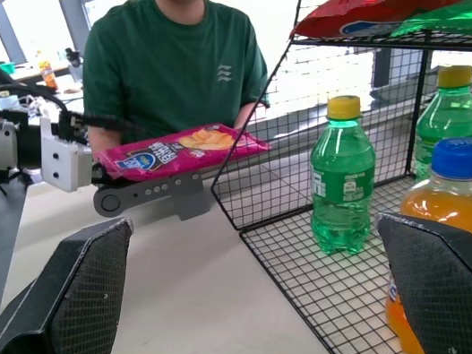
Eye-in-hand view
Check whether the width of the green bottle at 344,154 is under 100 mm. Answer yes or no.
Yes.
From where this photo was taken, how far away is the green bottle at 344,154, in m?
Around 0.320 m.
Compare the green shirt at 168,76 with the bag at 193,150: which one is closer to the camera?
That's the bag.
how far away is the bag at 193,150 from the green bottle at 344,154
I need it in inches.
I'd say 9.2 in.
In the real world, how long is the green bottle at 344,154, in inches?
Somewhere around 6.0 in.
